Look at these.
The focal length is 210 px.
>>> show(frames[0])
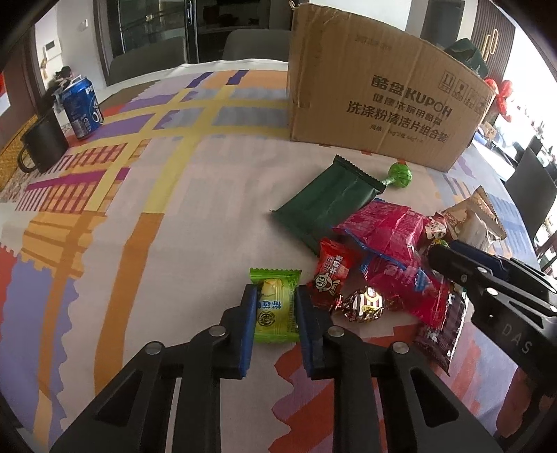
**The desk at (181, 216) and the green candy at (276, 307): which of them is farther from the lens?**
the desk

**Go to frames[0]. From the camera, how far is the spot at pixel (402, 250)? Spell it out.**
eleven centimetres

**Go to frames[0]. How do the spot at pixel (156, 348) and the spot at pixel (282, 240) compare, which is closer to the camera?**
the spot at pixel (156, 348)

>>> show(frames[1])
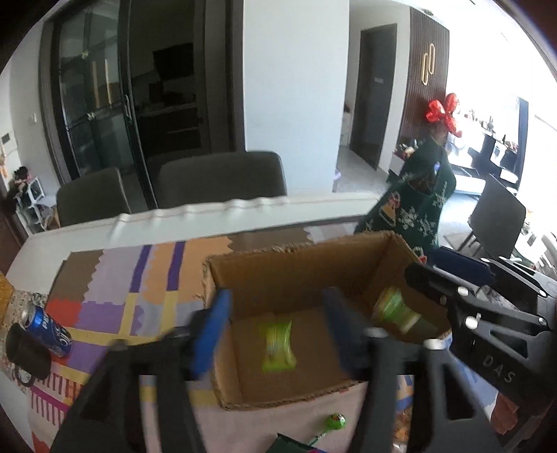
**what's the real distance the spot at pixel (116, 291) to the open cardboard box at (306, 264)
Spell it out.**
thirty-eight centimetres

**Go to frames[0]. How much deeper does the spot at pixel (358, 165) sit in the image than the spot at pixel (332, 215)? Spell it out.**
five centimetres

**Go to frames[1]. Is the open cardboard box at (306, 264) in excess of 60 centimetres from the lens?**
no

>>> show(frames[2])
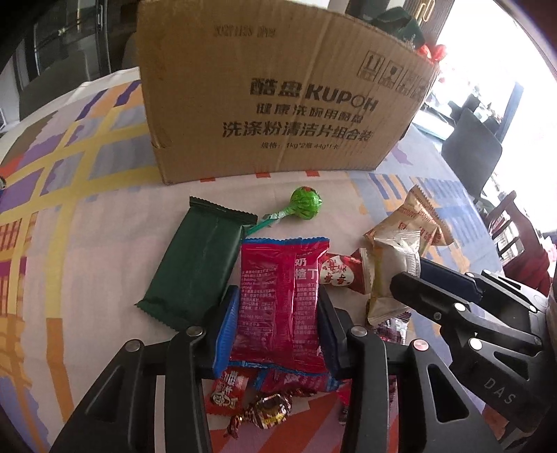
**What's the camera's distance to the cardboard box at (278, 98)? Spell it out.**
twelve centimetres

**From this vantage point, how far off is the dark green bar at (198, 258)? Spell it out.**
thirteen centimetres

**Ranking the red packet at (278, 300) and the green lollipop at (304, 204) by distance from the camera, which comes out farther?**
the green lollipop

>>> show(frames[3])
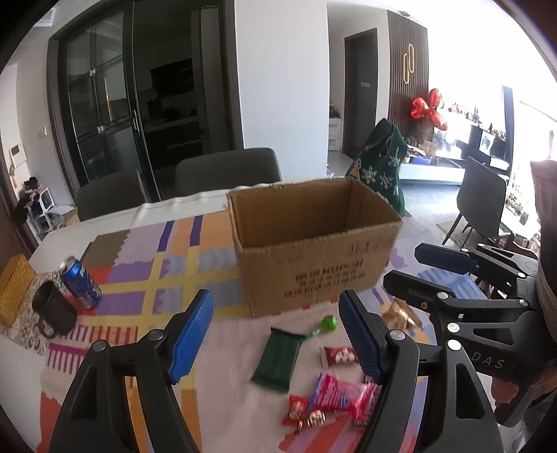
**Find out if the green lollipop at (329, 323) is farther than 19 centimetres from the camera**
yes

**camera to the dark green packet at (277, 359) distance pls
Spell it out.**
twenty-six centimetres

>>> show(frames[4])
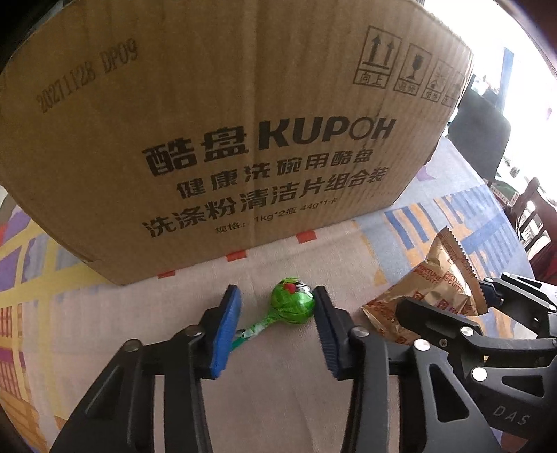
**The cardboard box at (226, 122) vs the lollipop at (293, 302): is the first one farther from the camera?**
no

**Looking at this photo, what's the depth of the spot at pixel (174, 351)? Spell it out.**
six centimetres

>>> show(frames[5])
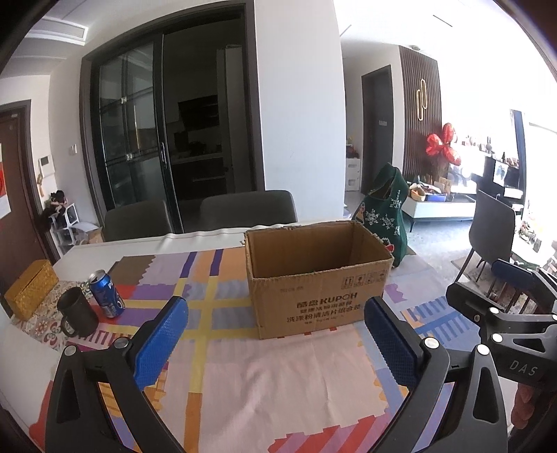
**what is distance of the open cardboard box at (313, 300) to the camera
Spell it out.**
thirty-two centimetres

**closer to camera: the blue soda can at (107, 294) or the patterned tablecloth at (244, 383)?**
the patterned tablecloth

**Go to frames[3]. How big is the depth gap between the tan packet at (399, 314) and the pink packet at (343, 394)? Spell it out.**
seven centimetres

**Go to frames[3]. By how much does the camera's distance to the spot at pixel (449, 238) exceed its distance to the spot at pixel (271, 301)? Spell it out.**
one hundred twenty-one centimetres

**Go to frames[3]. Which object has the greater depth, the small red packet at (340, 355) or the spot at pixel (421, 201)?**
the spot at pixel (421, 201)

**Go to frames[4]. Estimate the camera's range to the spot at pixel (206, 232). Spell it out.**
ten centimetres

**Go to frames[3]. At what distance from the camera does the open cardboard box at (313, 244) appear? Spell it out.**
twenty-four centimetres

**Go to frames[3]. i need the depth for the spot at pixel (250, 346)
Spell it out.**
twenty-eight centimetres

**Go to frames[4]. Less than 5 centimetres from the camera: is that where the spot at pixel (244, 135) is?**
no

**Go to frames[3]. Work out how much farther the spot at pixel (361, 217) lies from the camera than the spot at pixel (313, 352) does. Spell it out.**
ten centimetres

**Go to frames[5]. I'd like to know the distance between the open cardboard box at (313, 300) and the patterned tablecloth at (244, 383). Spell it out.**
eighteen centimetres

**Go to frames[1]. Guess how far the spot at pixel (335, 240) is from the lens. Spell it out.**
twenty-three centimetres

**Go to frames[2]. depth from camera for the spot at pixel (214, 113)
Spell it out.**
twelve centimetres

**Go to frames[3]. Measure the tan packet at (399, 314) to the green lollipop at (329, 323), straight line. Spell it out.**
eleven centimetres

